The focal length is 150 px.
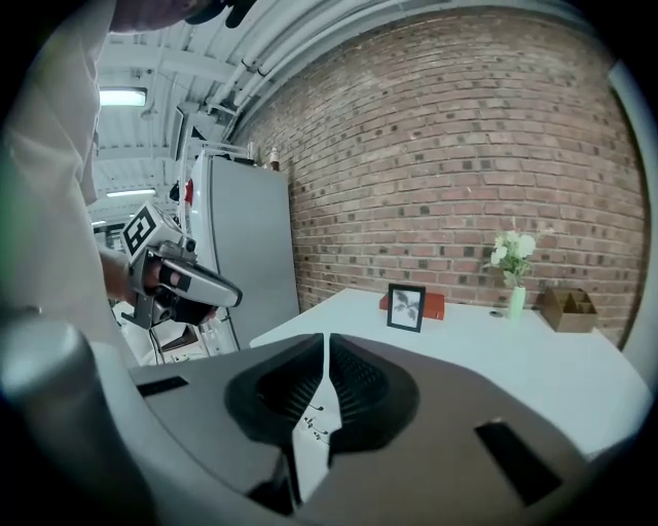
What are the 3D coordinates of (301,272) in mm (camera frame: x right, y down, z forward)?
(-209, 90, 1129)

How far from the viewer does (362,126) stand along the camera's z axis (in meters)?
0.669

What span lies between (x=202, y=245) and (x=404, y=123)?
114.6 centimetres

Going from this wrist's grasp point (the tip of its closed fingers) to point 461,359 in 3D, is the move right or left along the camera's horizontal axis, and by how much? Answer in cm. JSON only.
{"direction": "right", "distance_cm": 34.1}

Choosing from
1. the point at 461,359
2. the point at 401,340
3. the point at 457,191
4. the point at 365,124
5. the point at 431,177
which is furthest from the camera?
the point at 365,124

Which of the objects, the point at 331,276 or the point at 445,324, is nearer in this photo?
the point at 445,324

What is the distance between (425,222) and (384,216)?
0.192 meters

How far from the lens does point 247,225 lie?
771 mm

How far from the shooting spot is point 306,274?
1099mm

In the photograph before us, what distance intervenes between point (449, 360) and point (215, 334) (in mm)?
1341

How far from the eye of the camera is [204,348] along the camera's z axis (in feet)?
2.857

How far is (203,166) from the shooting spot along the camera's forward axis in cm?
54.9

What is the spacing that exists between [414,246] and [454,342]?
42.7 cm

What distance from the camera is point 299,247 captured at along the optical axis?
3.598ft

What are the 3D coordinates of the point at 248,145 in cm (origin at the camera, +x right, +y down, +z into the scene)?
(-77.8, -109.5, 117.9)

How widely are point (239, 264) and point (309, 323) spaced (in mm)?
492

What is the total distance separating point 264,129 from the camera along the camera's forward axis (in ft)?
3.812

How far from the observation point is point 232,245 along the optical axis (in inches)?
28.16

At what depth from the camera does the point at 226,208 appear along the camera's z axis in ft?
2.208

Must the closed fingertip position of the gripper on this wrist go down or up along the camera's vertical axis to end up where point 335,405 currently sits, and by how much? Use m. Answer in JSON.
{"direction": "down", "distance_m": 0.231}

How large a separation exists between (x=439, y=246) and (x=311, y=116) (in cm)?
113.1

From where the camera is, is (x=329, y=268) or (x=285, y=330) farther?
(x=329, y=268)

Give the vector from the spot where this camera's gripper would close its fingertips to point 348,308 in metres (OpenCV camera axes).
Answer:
(0.084, 0.156, 0.548)

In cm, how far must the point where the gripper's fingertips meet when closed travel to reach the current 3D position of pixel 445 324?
55.3

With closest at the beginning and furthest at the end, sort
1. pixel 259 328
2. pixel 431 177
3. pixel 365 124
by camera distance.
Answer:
1. pixel 431 177
2. pixel 365 124
3. pixel 259 328

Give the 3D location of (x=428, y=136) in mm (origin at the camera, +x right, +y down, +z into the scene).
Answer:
(429, -546, 506)

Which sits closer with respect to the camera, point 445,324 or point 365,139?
point 445,324
